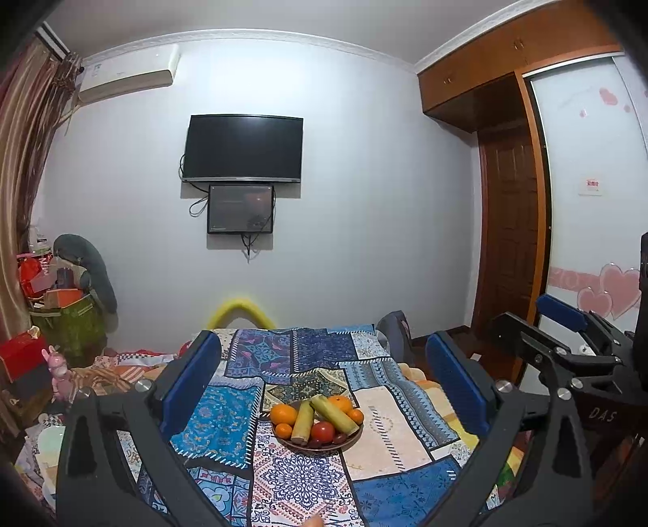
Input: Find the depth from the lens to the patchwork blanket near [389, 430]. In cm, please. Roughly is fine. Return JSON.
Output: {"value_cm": 44}
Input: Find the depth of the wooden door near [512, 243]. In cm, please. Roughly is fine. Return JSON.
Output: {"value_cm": 167}
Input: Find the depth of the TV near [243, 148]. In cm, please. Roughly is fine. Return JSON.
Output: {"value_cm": 132}
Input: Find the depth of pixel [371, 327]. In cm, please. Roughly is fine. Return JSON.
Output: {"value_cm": 94}
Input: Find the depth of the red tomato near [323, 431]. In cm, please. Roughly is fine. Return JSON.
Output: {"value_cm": 39}
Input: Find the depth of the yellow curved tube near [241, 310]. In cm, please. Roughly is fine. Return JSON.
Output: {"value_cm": 148}
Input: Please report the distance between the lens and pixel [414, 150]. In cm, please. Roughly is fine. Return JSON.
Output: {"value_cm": 176}
